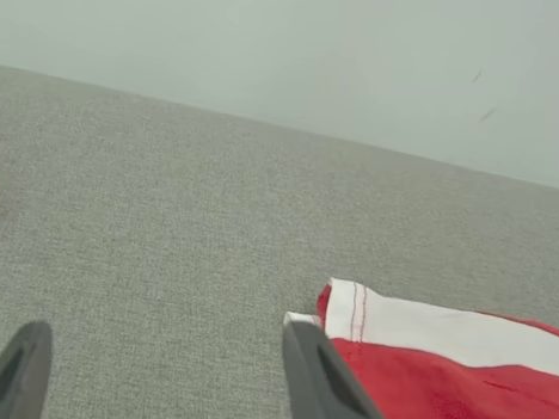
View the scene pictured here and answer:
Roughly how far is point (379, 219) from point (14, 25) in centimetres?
42.1

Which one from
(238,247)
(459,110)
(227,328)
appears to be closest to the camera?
(227,328)

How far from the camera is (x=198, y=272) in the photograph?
283mm

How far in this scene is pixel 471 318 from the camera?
0.286 m

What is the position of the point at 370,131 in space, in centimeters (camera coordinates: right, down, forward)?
(9.4, -8.2, 67.9)

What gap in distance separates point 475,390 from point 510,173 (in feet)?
1.714

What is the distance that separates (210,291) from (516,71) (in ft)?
1.649

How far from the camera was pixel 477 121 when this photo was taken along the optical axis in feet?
2.262

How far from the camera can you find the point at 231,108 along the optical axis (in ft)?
2.117

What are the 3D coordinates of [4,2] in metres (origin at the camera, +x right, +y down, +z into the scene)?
(-0.269, -0.205, 0.557)

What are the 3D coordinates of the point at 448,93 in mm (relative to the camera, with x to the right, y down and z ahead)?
(169, -117, 667)

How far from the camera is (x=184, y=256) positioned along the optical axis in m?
0.289

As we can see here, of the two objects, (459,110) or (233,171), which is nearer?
(233,171)

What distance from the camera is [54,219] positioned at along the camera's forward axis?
282mm

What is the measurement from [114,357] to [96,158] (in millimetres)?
153

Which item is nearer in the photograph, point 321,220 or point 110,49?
point 321,220

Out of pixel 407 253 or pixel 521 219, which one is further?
pixel 521 219

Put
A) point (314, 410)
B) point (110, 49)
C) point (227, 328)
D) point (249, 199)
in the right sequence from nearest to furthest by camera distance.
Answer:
point (314, 410)
point (227, 328)
point (249, 199)
point (110, 49)

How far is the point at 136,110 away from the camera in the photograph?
1.386 ft

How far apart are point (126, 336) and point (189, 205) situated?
10.7 cm

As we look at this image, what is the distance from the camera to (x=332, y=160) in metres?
0.444

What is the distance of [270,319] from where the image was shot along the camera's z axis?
27.2 centimetres

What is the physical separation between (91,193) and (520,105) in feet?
1.708
